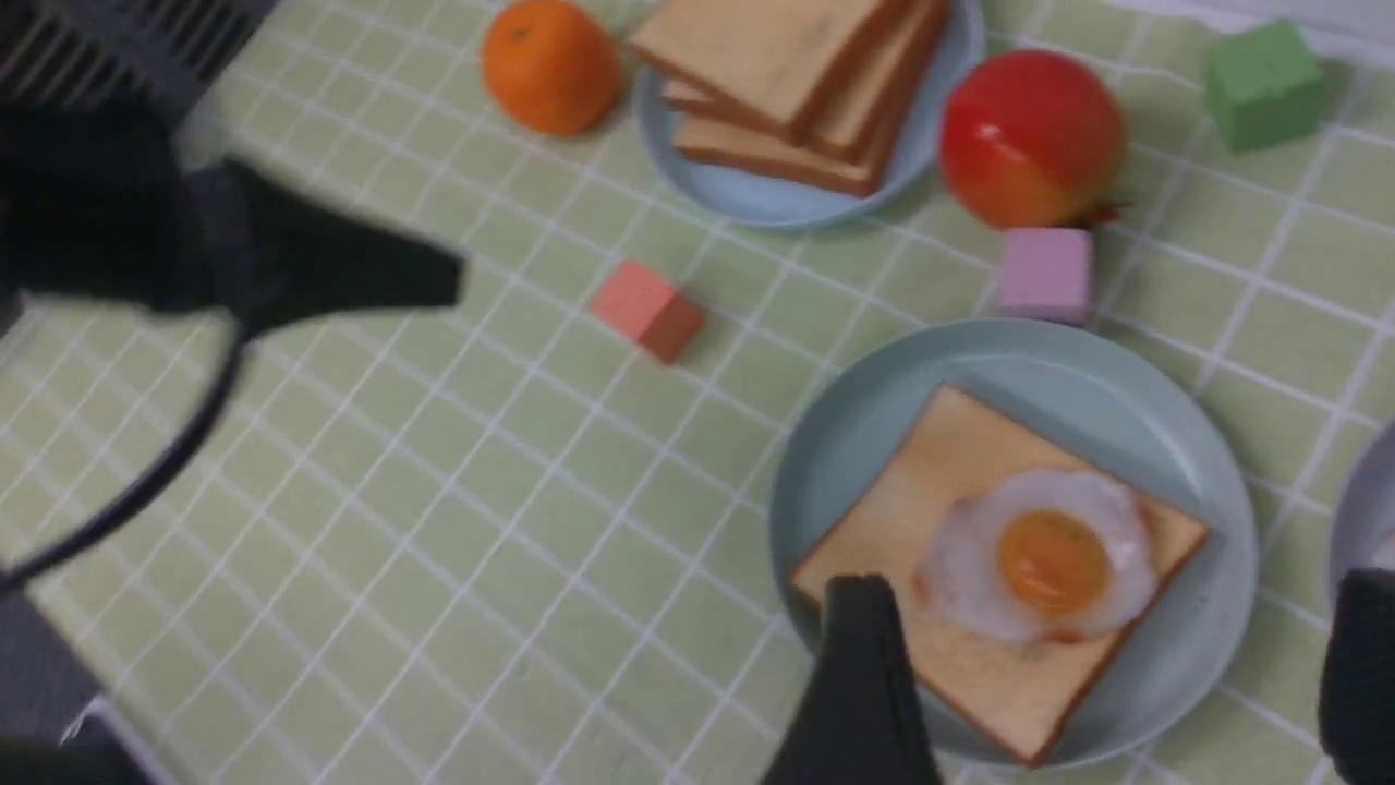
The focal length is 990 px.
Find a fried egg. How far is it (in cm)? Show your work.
Pixel: (1033, 574)
Edges: (919, 564), (1150, 548)
Span in pixels = √((1150 - 919)² + (564 - 548)²) = 232 px
True span ≈ 8.3 cm
Depth = focal length · true span / span in pixels = 990 · 8.3 / 232 = 35.4 cm
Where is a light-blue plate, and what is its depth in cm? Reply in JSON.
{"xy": [763, 203], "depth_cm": 51.6}
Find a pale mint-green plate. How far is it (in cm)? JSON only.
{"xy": [1063, 379], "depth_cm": 42.3}
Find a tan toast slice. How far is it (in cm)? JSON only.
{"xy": [1015, 690], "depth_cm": 35.9}
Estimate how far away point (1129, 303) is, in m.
0.43
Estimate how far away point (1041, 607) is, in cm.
36.0
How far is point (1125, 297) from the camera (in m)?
0.43
